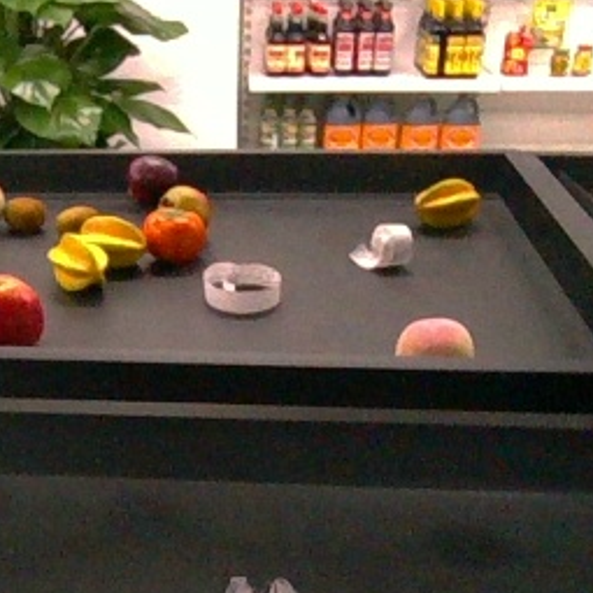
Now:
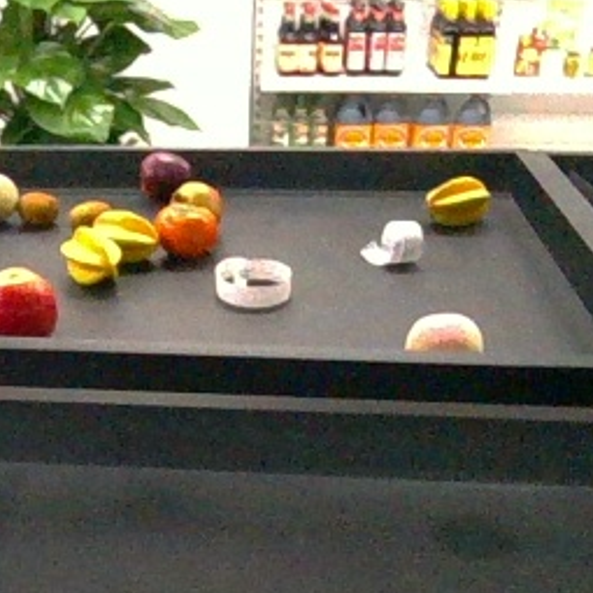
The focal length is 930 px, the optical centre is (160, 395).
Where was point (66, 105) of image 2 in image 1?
[53, 108]
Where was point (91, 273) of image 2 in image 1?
[78, 279]
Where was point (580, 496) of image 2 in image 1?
[573, 503]
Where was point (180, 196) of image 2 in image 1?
[167, 200]
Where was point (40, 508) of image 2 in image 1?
[27, 521]
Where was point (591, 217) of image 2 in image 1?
[582, 219]
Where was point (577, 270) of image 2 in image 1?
[568, 273]
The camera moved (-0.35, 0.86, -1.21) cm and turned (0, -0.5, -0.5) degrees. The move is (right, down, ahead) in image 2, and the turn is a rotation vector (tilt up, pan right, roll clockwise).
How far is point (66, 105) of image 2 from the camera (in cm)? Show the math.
Match in image 1: (53, 108)
Lens distortion: small
Corrected for the turn = (53, 108) rotated by (0, 0.5, 0.5) degrees = (64, 107)
Parallax in x = 64 - 66 = -2 px, too small to triangulate
Estimated depth ≈ 233.9 cm
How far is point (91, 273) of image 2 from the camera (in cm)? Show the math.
Match in image 1: (78, 279)
Lens distortion: small
Corrected for the turn = (78, 279) rotated by (0, 0.5, 0.5) degrees = (87, 278)
Parallax in y = 278 - 273 = 5 px, too small to triangulate
Estimated depth ≈ 122.6 cm
